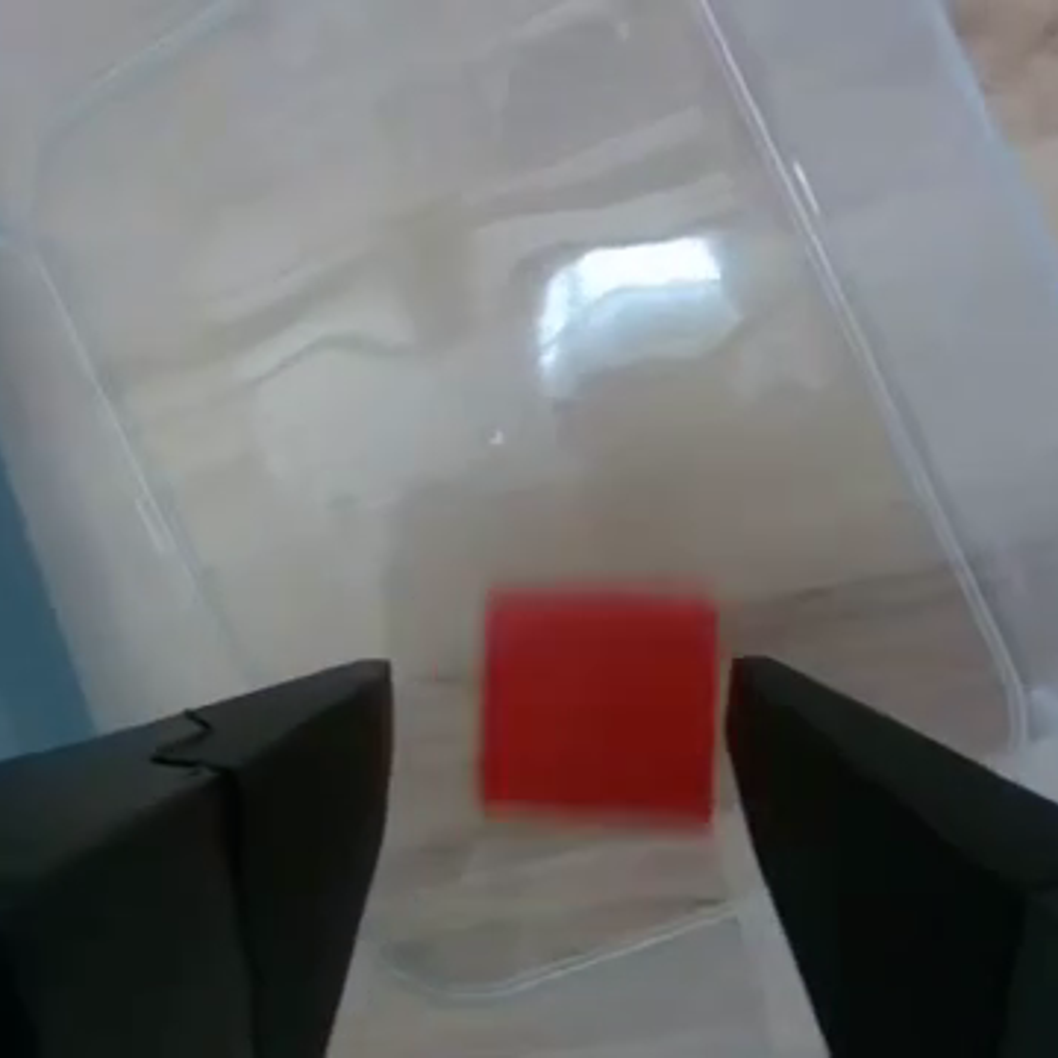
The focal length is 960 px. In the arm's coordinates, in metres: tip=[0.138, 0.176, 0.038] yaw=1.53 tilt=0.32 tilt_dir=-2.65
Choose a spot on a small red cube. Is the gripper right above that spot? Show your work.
Small red cube: at (551, 733)
Where the gripper would land: (569, 673)
Gap right in the picture ≈ -0.002 m
Gap up in the picture ≈ -0.008 m
Picture right, in the arm's axes = (cos(yaw), sin(yaw)) = (cos(1.53), sin(1.53)) = (0.041, 0.999)
Picture up, in the arm's axes = (-sin(yaw), cos(yaw)) = (-0.999, 0.041)
Move = gap right × picture right + gap up × picture up = -0.002 × (0.041, 0.999) + (-0.008) × (-0.999, 0.041) = (0.008, -0.002) m
New position = tip + move = (0.138, 0.176) + (0.008, -0.002) = (0.146, 0.174) m
Distance to move = √(0.008² + (-0.002)²) = 0.008 m
Lined up (within 0.02 m)? 0.008 < 0.02, so yes
